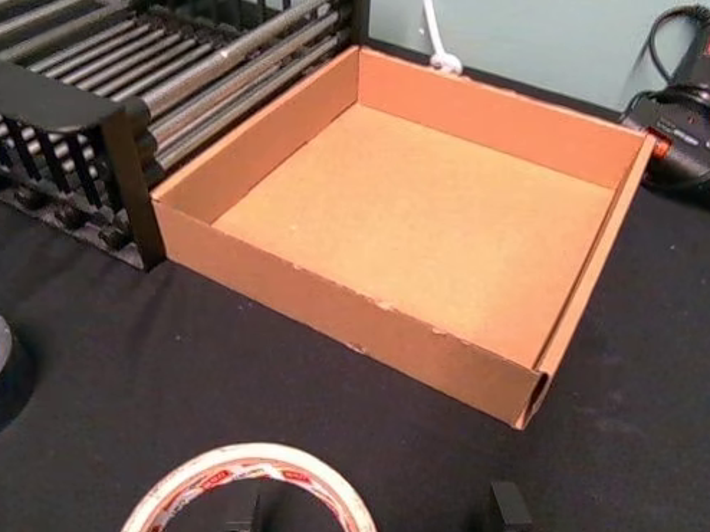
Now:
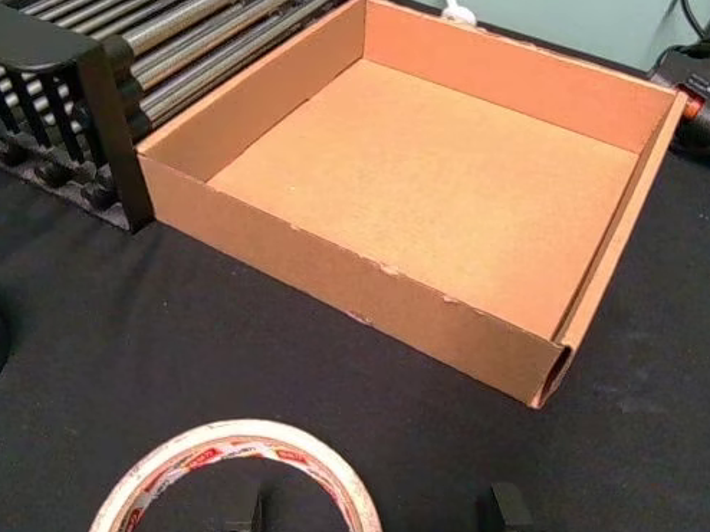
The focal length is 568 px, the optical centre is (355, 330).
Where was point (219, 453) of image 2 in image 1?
[230, 475]
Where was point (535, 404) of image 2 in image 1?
[519, 425]
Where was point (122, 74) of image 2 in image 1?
[140, 130]
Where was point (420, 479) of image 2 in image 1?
[414, 496]
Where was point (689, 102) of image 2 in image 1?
[658, 143]
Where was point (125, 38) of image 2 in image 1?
[143, 98]
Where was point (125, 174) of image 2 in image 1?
[140, 218]
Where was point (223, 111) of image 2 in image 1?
[229, 158]
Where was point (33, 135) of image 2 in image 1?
[54, 182]
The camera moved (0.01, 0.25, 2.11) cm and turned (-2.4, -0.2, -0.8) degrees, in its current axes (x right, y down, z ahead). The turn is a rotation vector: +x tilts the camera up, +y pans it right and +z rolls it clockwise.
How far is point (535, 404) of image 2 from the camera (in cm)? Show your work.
In image 1: (519, 425)
Lens distortion: small
Without the rotation = (519, 425) rotated by (2.4, 0.2, 0.8) degrees = (519, 403)
Parallax in x = 519 − 535 = -16 px
Pixels from centre = 519 − 355 = 164 px
Depth = (focal length × move right − pixels from centre × move ahead) ÷ parallax = (568 × 0.01 − 164 × 2.11) ÷ (-16) = (5.68 − 346.04) ÷ (-16) = -340.36 ÷ (-16) = 21.3 cm
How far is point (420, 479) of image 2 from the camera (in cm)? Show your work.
In image 1: (414, 496)
Lens distortion: small
Without the rotation = (414, 496) rotated by (2.4, 0.2, 0.8) degrees = (413, 471)
Parallax in y = 471 − 479 = -8 px, too small to triangulate
Depth ≈ 20.0 cm
